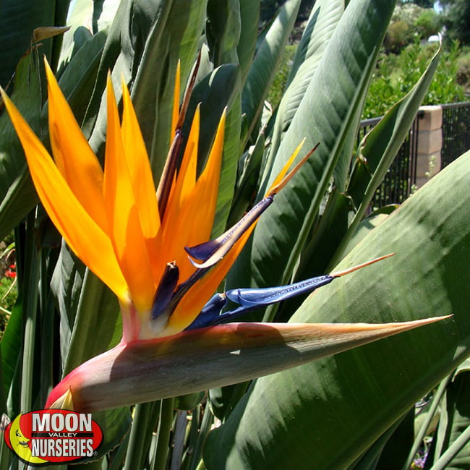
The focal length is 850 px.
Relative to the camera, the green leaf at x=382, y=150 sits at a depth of 0.979 m.
